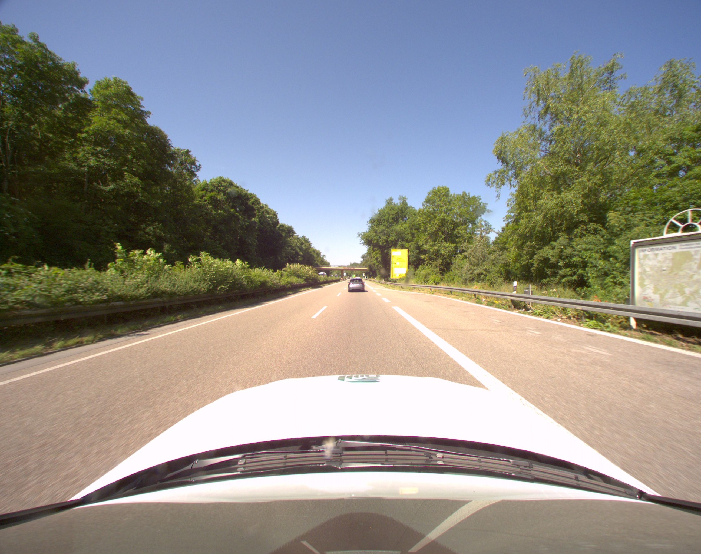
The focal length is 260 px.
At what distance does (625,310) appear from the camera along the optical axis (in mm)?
7146

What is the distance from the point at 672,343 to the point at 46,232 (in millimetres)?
33560

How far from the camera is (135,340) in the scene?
255 inches

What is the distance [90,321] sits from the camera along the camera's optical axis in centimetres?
727

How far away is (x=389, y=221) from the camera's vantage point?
163 ft

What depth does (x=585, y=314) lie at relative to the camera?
8.45 metres

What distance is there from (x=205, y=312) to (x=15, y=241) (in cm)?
1848

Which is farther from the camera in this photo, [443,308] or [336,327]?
[443,308]

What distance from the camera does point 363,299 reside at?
58.6 feet

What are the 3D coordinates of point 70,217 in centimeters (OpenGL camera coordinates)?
(-2237, 452, -2060)

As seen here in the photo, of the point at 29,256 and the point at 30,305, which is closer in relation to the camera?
the point at 30,305

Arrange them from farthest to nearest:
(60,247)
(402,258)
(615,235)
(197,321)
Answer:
(402,258)
(60,247)
(615,235)
(197,321)

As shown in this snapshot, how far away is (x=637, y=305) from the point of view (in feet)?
22.6

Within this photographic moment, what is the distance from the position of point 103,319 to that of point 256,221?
5248 cm

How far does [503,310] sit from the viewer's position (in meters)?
11.6

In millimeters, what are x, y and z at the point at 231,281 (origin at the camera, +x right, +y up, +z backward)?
(-6129, -298, -13003)

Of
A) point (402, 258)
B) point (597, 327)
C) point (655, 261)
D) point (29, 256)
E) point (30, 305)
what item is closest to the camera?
point (30, 305)

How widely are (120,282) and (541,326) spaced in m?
12.9

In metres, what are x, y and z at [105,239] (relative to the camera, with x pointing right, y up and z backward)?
(-23.87, 3.35, -25.01)

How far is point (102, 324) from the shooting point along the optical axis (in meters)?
7.40

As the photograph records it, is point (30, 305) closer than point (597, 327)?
Yes

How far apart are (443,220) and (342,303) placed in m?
27.3

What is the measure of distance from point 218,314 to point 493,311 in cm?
1177
